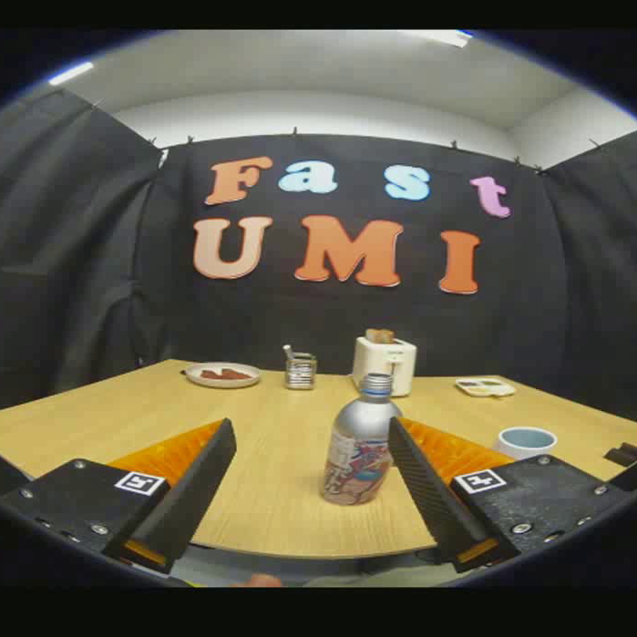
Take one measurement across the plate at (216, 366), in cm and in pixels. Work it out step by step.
Physical size ≈ 20.5 cm
Edges: (185, 375), (260, 375)
Size in the image = 260 − 185 = 75 px
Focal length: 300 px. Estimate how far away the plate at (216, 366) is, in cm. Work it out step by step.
Distance = focal length × physical size ÷ size in the image = 300 × 20.5 ÷ 75 = 82.0 cm
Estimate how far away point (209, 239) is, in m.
0.946
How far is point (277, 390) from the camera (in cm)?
71.0
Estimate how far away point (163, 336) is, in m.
0.979
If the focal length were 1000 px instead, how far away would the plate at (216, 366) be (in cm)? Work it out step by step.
Distance = focal length × physical size ÷ size in the image = 1000 × 20.5 ÷ 75 = 273.3 cm
